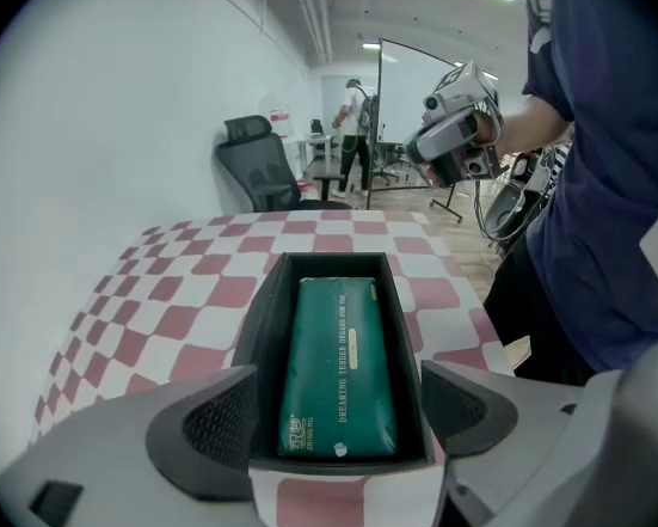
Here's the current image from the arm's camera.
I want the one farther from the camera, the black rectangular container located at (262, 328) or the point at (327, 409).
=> the black rectangular container located at (262, 328)
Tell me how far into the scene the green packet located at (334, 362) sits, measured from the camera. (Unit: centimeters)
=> 12.8 centimeters
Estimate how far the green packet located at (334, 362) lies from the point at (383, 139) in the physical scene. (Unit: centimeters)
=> 165.2 centimeters
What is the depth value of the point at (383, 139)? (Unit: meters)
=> 1.283 meters
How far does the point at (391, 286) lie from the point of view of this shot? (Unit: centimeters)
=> 17.0 centimeters
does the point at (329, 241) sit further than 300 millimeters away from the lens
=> yes
